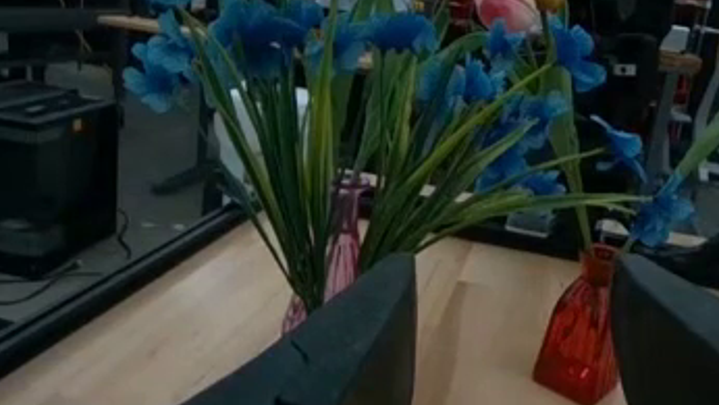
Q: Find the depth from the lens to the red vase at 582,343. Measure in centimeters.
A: 49.5 cm
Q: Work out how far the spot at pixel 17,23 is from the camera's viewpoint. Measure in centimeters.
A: 341.8 cm
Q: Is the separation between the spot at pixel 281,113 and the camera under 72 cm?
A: Yes
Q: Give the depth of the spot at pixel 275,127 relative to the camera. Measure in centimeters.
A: 34.2 cm
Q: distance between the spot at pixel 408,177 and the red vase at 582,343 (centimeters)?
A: 26.6 cm
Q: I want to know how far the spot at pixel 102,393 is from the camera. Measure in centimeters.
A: 47.6 cm
